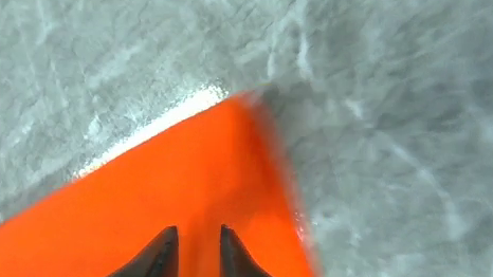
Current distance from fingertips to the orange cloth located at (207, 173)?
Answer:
0.071 m from the fingertips.
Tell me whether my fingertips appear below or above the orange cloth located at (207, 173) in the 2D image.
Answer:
The fingertips appear below the orange cloth located at (207, 173) in the 2D image.
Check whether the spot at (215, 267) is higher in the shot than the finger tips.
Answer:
No.
